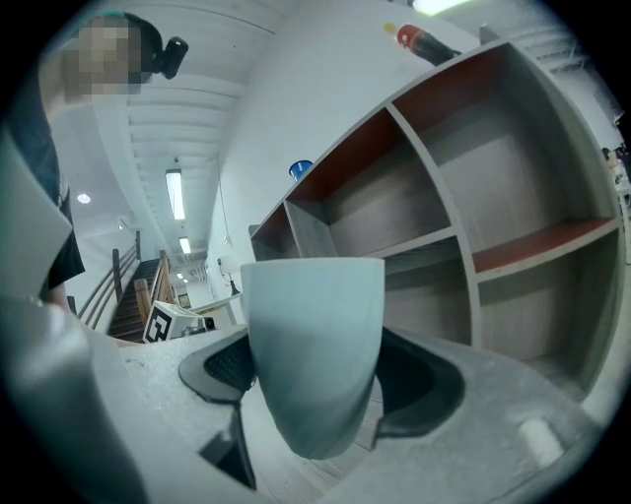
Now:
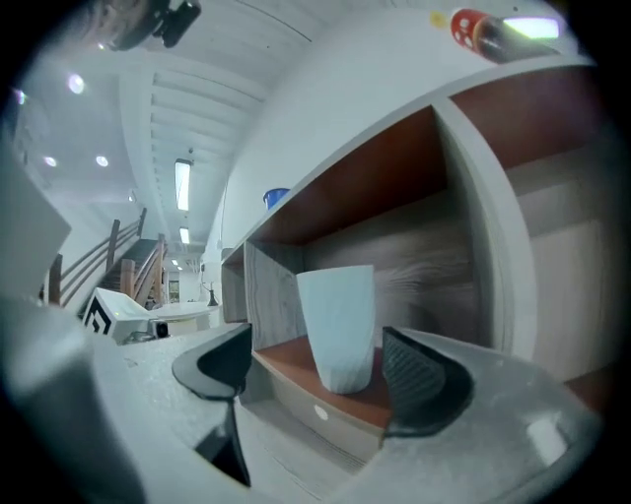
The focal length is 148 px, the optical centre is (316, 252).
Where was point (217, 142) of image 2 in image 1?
[201, 146]
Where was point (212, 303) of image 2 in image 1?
[235, 292]
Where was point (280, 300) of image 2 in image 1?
[316, 238]
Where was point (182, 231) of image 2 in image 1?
[182, 241]
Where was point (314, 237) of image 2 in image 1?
[329, 192]
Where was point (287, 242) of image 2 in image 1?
[311, 199]
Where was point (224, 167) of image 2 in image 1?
[211, 169]
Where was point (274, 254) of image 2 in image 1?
[304, 208]
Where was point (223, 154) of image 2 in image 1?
[208, 156]
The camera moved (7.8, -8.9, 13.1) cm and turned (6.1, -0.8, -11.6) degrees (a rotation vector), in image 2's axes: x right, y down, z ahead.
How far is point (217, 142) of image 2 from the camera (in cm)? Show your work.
Same point in image 1: (201, 146)
Lens distortion: too large to triangulate
Depth by eye ≈ 139.2 cm
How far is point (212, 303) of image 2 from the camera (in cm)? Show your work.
Same point in image 1: (235, 292)
Lens distortion: too large to triangulate
Depth by eye ≈ 105.5 cm
